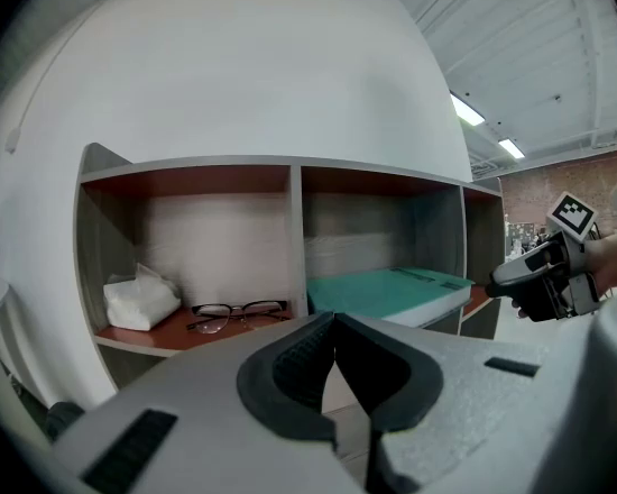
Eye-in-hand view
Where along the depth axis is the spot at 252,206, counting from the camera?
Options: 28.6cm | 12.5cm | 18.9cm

28.6cm

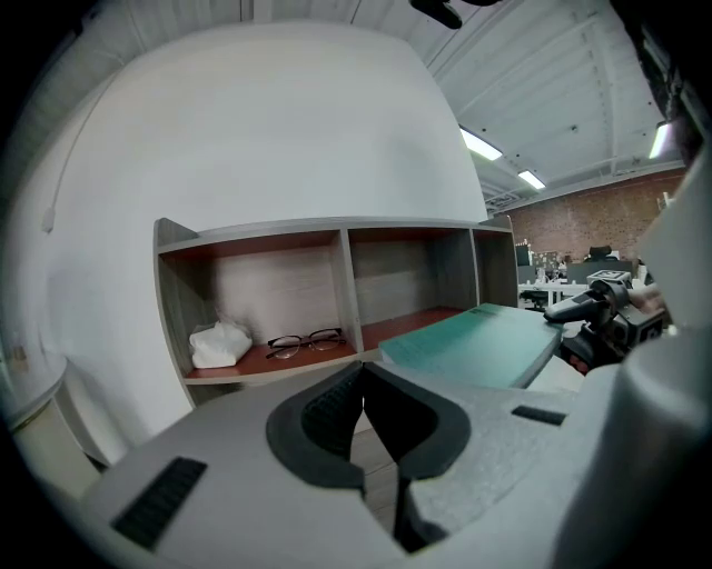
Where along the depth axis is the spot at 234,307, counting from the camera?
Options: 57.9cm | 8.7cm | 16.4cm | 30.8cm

30.8cm

